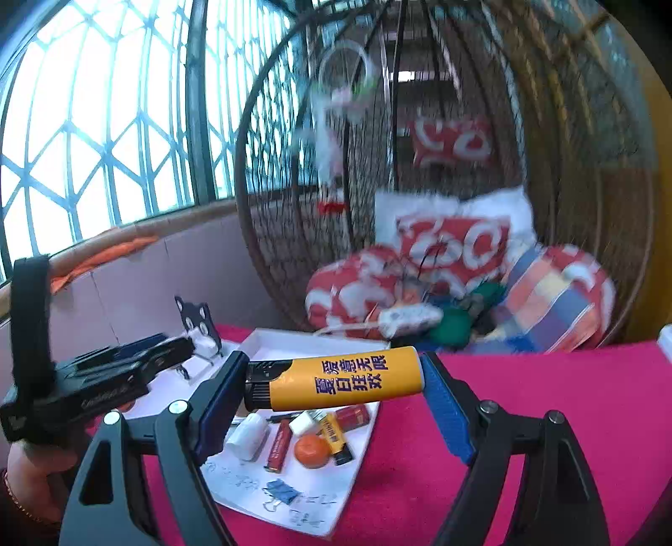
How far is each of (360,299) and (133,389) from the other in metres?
0.436

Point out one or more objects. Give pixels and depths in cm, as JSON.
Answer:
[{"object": "large yellow lighter", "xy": [336, 380], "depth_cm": 9.9}]

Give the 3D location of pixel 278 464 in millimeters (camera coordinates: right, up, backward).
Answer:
(-63, -209, -240)

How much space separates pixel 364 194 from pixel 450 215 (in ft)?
1.010

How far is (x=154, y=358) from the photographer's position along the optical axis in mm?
141

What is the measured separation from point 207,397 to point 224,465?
10.65 inches

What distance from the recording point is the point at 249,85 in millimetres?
938

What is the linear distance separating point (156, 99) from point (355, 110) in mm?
677

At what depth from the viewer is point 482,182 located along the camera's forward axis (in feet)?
2.573

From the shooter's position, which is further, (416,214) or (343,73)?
(416,214)

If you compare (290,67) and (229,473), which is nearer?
(229,473)

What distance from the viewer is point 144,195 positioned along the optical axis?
0.607 metres

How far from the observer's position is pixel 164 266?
487 millimetres

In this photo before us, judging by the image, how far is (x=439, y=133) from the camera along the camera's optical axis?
2.349 feet

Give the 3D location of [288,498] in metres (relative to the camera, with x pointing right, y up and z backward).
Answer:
(-0.048, -0.228, -0.201)

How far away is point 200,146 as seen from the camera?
63.4 centimetres

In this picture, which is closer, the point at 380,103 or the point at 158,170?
the point at 158,170

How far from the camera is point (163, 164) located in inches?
25.57
